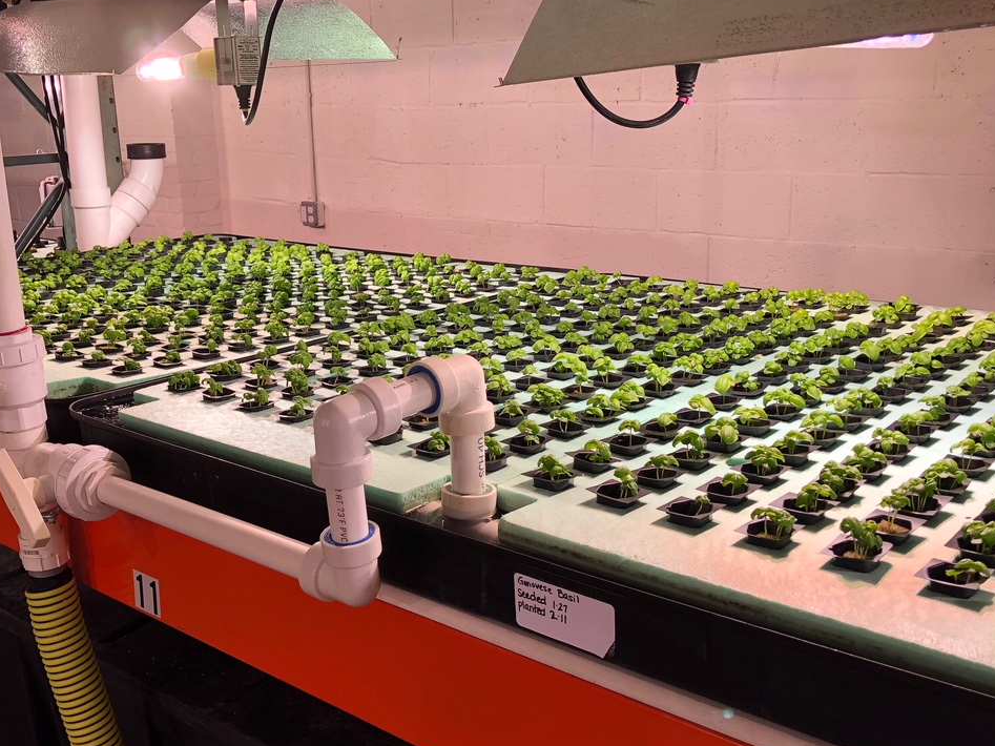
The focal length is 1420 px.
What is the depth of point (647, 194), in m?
3.28
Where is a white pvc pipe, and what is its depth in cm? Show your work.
Location: (205, 526)
Edge pixels: (100, 485), (302, 561)
Size in the image = sqrt((302 - 100)**2 + (561 - 485)**2) = 216 px
Real size ~ 23.9 cm
Depth = focal length * real size / size in the image = 1420 * 23.9 / 216 = 157.1 cm
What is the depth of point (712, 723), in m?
1.30
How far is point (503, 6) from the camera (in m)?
3.45
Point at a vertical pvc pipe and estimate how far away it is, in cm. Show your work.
Location: (86, 160)
Edge pixels: (78, 75), (95, 248)
Size in the image = sqrt((95 - 78)**2 + (248 - 75)**2) = 174 px
Real size ~ 38.7 cm
Depth = focal length * real size / size in the image = 1420 * 38.7 / 174 = 315.8 cm
